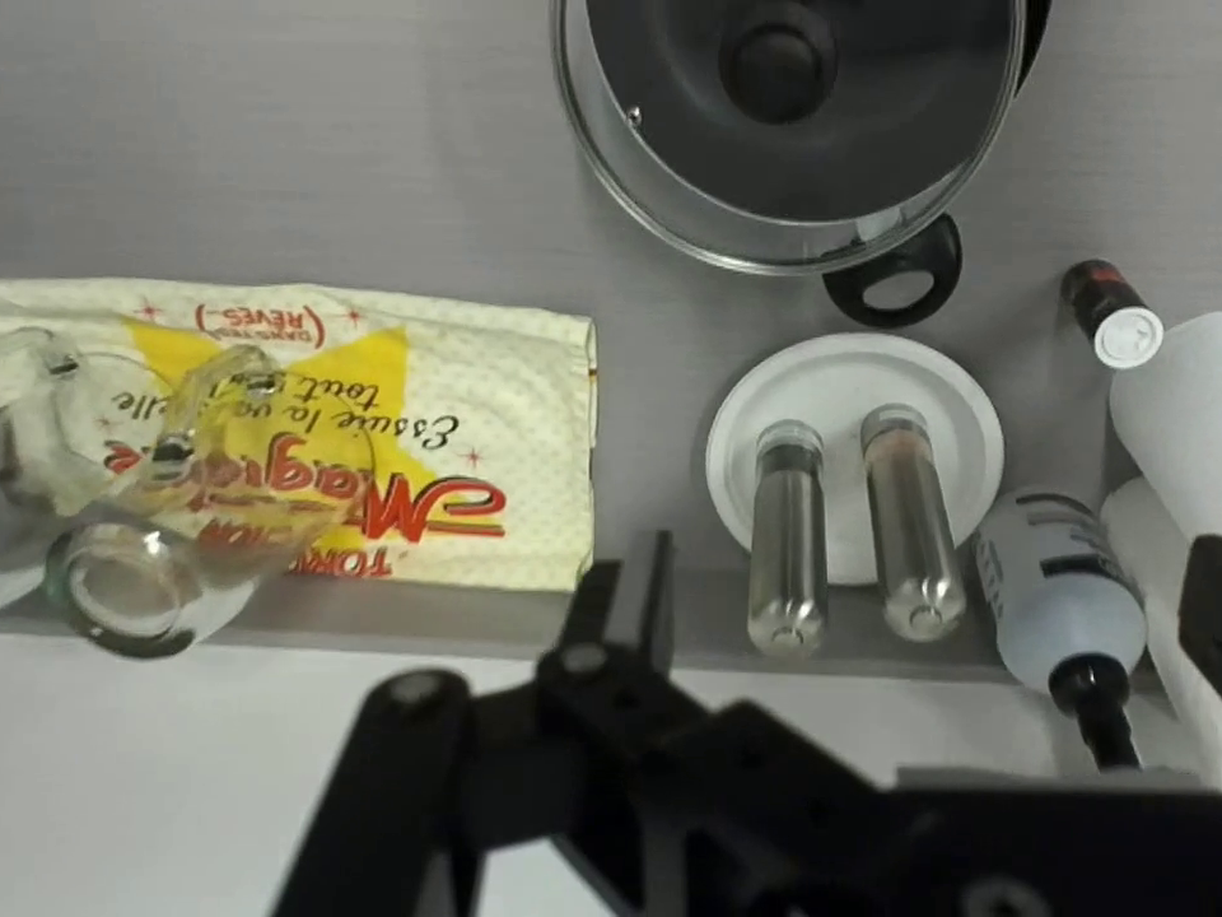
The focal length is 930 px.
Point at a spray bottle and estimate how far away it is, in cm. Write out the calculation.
Location: (1064, 600)
Edge pixels: (997, 649), (1145, 612)
Span in pixels = sqrt((1145 - 997)^2 + (649 - 612)^2) = 153 px
True span ≈ 10.2 cm
Depth = focal length * true span / span in pixels = 930 * 10.2 / 153 = 62.0 cm
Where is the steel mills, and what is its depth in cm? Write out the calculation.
Location: (787, 549)
Edge pixels: (751, 538), (825, 538)
Span in pixels = 825 - 751 = 74 px
True span ≈ 5.0 cm
Depth = focal length * true span / span in pixels = 930 * 5.0 / 74 = 62.8 cm
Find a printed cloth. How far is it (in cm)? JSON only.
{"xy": [442, 420], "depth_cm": 73.9}
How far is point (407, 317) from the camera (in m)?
0.70
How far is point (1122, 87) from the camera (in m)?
0.59
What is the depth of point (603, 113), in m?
0.52
